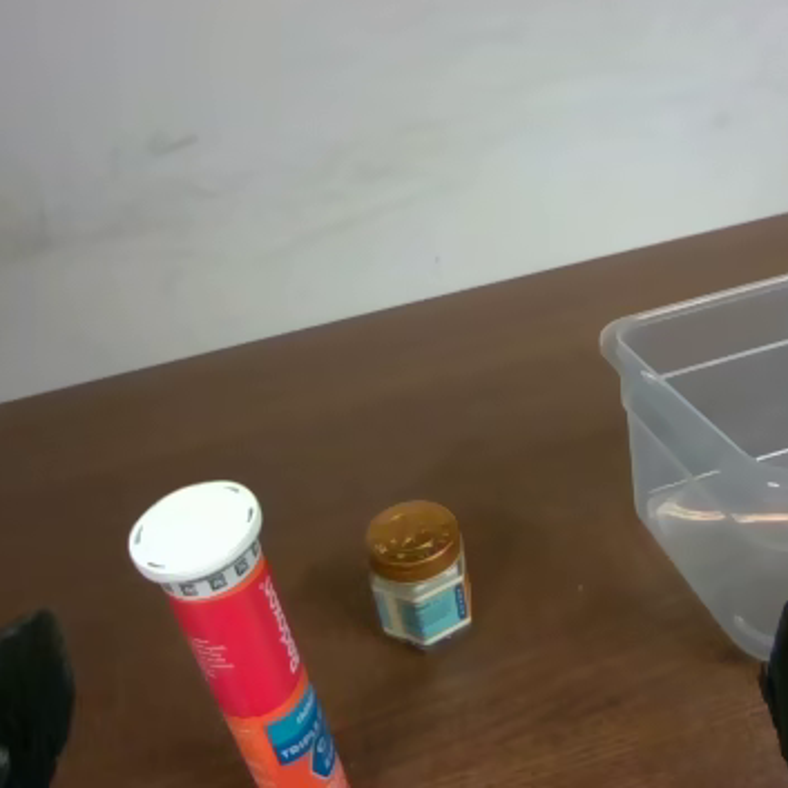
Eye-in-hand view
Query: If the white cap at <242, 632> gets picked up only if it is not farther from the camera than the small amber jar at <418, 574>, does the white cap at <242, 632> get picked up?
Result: yes
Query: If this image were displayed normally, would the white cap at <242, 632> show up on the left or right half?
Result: left
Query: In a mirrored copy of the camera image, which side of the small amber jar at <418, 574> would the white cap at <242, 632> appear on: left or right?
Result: right
